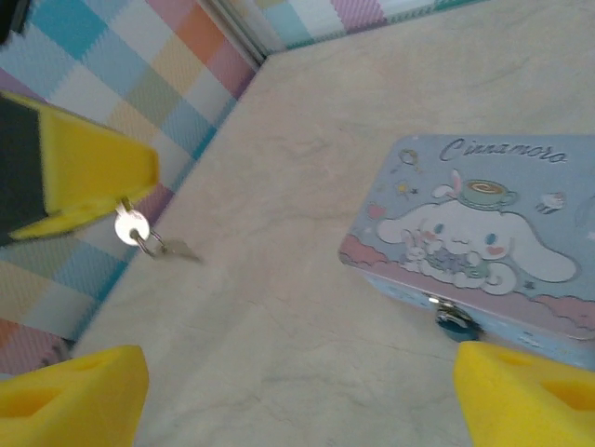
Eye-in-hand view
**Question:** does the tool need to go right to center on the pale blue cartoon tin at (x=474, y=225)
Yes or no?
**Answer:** yes

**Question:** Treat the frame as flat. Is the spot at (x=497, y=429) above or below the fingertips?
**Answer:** below

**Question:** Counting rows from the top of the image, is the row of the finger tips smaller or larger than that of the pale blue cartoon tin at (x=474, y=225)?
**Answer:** larger

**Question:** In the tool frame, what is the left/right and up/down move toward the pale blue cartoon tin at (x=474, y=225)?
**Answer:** right by 4.6 in; down by 1.4 in

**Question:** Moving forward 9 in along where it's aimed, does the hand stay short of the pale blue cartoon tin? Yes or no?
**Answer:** no

